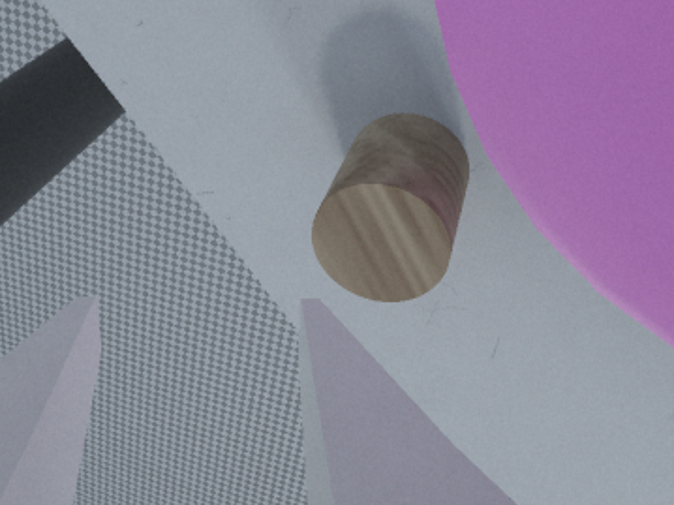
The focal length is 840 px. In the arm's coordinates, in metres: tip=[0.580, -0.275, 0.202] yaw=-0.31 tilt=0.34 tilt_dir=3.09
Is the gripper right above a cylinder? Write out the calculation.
Cylinder: at (393, 209)
Where the gripper would land: (370, 43)
Offset right in the picture: about 0.014 m
Offset up in the picture: about -0.022 m
Picture right, in the arm's axes = (cos(yaw), sin(yaw)) = (cos(-0.31), sin(-0.31)) = (0.952, -0.305)
Picture up, in the arm's axes = (-sin(yaw), cos(yaw)) = (0.305, 0.952)
Move = offset right * picture right + offset up * picture up = 0.014 * (0.952, -0.305) + (-0.022) * (0.305, 0.952) = (0.007, -0.025) m
New position = tip + move = (0.580, -0.275) + (0.007, -0.025) = (0.587, -0.300) m
Length of the move = sqrt(0.007^2 + (-0.025)^2) = 0.026 m
Lined up (within 0.02 m)? 0.026 >= 0.02, so no
